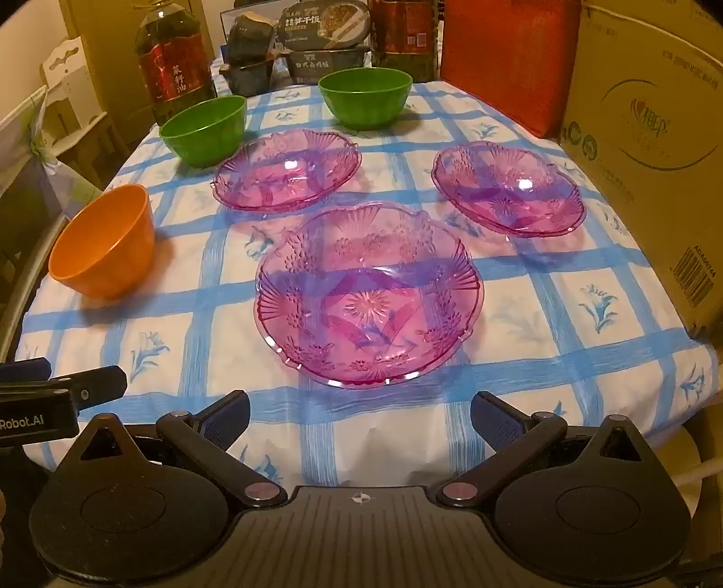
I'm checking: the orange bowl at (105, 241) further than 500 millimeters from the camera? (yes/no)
No
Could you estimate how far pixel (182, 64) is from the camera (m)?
~0.477 meters
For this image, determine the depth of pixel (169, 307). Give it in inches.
~11.9 inches
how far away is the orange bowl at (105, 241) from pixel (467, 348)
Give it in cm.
~43.9 centimeters
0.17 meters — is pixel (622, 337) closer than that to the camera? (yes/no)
No
